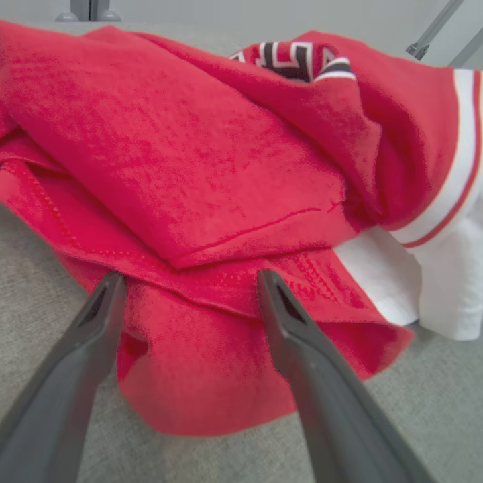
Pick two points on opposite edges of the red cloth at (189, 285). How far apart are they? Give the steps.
True span ≈ 14.6 cm
Opposite edges: (184, 434), (198, 50)
Span in pixels = sqrt((198 - 184)^2 + (434 - 50)^2) = 384 px
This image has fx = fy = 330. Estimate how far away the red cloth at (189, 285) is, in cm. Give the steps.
Depth = focal length * true span / span in pixels = 330 * 14.6 / 384 = 12.5 cm
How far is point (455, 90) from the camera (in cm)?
14.5
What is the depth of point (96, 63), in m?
0.11
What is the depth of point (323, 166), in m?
0.14
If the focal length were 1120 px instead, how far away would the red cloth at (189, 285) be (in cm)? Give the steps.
Depth = focal length * true span / span in pixels = 1120 * 14.6 / 384 = 42.6 cm
